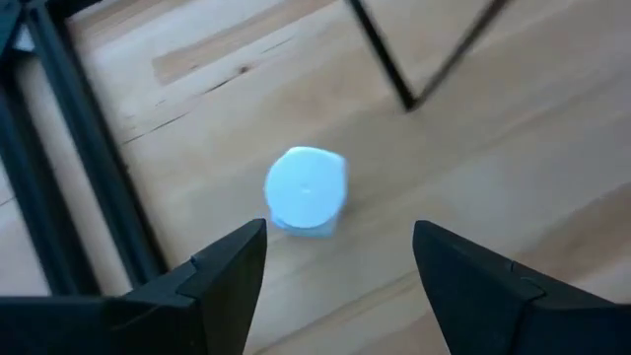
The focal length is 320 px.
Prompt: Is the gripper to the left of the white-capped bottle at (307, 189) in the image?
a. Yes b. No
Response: b

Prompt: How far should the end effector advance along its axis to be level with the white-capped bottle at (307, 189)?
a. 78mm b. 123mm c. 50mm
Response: c

